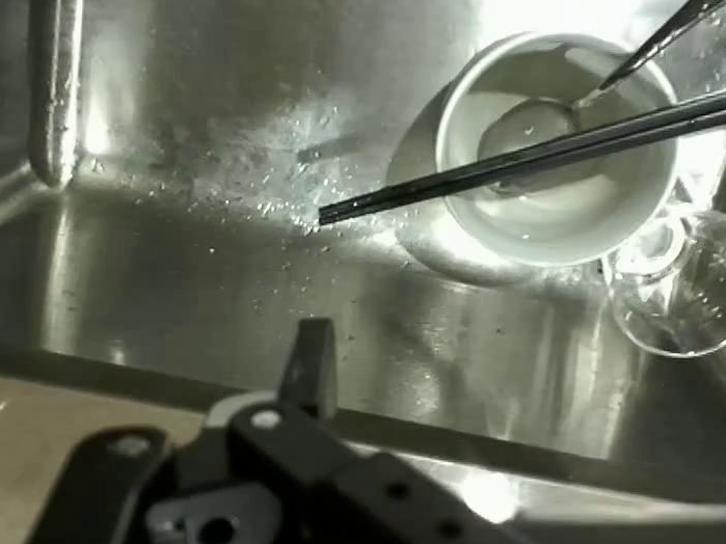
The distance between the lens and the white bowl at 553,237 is 36.1 centimetres.
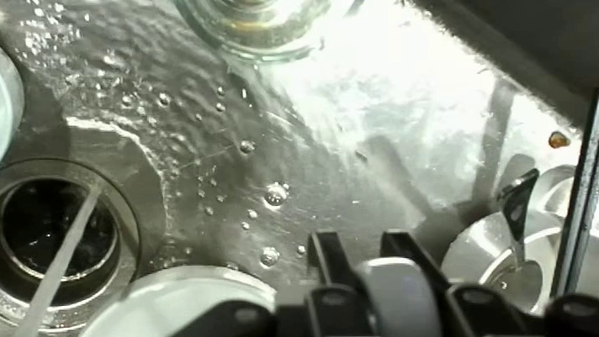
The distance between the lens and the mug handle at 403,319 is 12.9 centimetres.
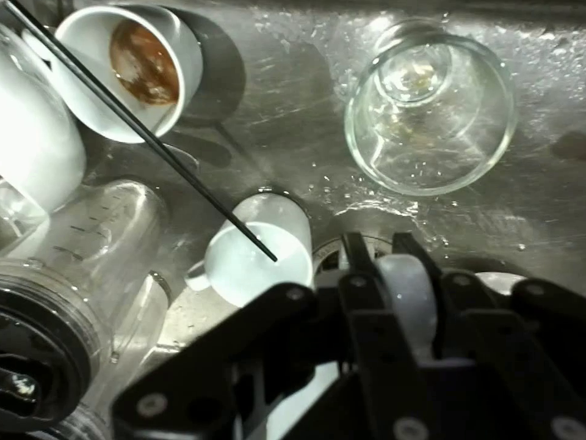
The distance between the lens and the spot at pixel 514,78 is 32.2 centimetres.
